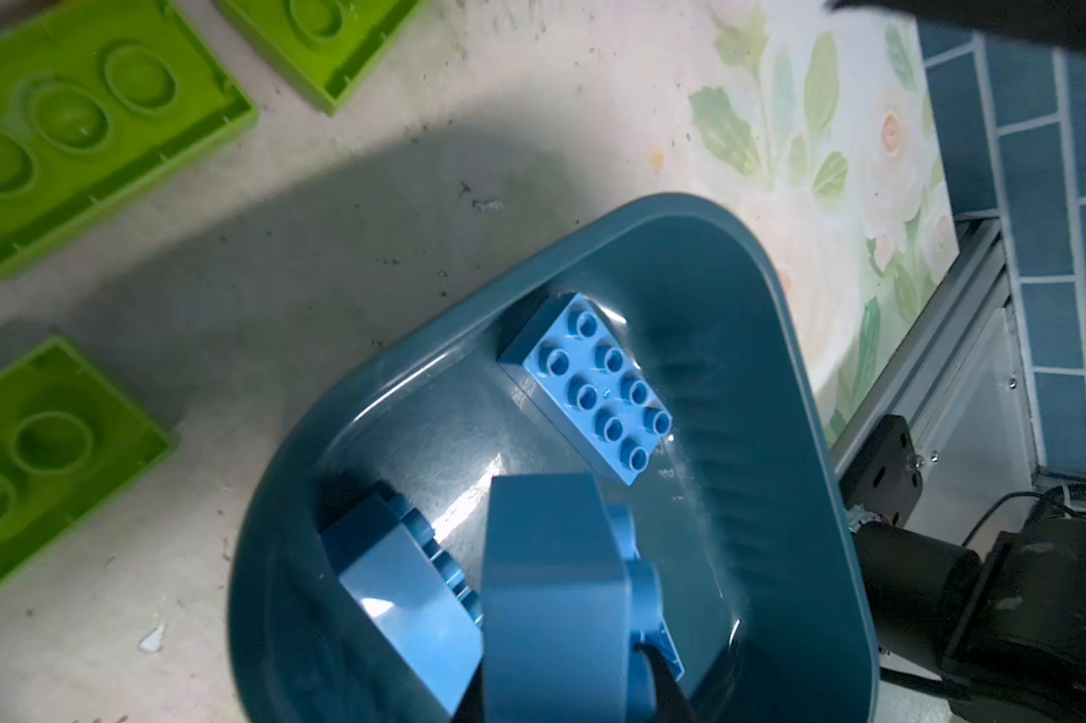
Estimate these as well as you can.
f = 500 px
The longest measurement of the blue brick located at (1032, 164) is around 11.6 centimeters.
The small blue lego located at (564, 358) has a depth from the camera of 15.5 centimeters.
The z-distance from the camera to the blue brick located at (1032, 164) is 38.6 centimeters.
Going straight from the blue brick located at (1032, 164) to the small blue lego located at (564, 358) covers 45.5 centimeters.
